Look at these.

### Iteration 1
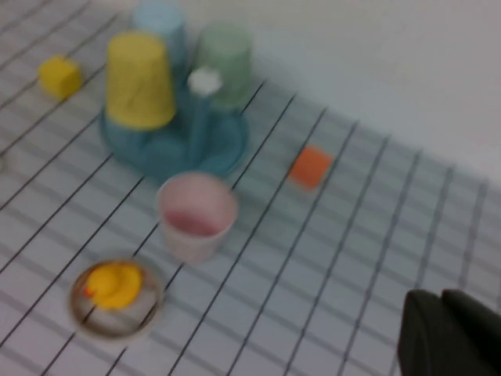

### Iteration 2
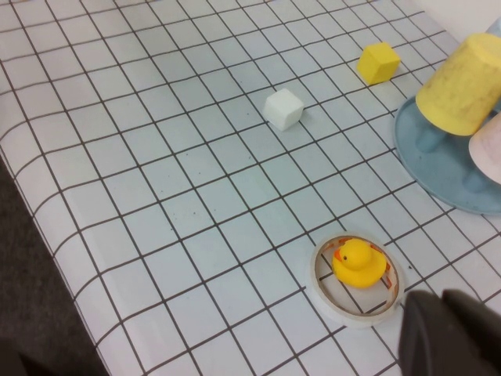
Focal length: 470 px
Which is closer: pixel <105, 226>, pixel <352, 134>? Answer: Pixel <105, 226>.
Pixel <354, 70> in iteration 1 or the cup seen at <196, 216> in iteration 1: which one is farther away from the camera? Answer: Pixel <354, 70> in iteration 1.
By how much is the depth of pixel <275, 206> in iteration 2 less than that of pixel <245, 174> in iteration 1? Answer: 11.2 cm.
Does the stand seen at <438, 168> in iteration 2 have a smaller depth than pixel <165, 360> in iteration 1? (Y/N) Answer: N.
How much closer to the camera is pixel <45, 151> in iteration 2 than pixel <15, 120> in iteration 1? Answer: 9.6 cm.
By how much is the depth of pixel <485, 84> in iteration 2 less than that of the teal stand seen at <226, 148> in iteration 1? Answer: 16.0 cm.
